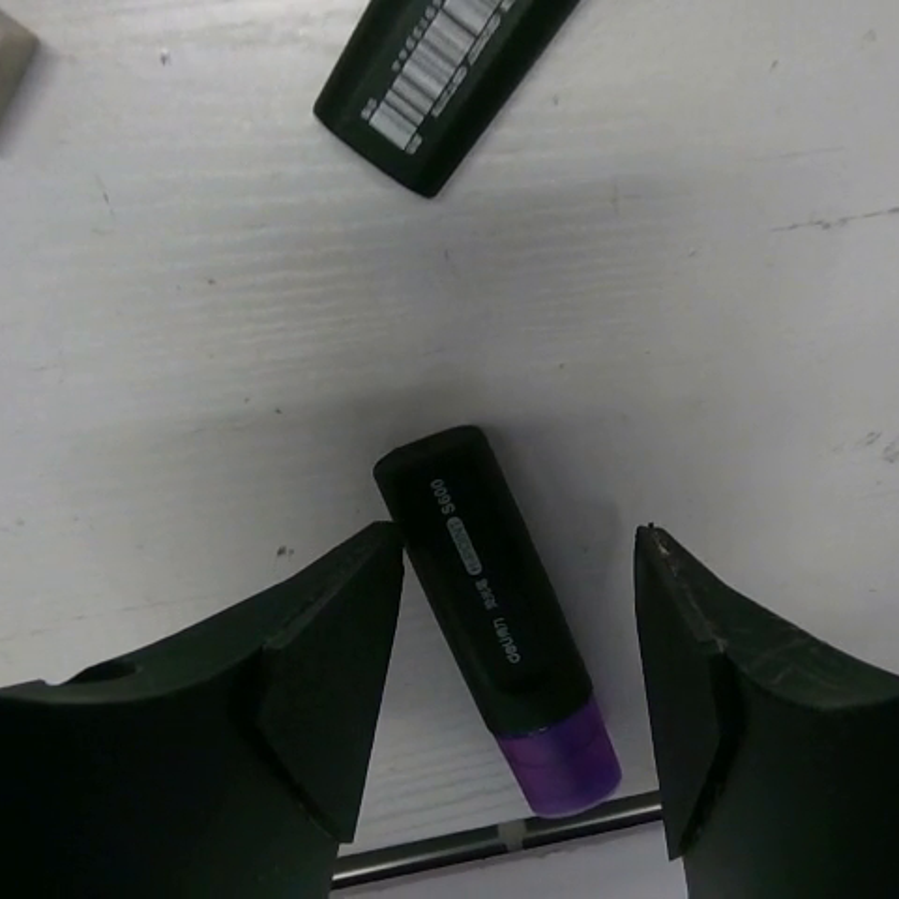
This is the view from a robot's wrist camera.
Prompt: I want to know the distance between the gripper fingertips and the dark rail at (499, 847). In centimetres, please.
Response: 11.5 cm.

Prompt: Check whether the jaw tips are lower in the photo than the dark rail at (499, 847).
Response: No.

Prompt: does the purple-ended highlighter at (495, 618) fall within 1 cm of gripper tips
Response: No.

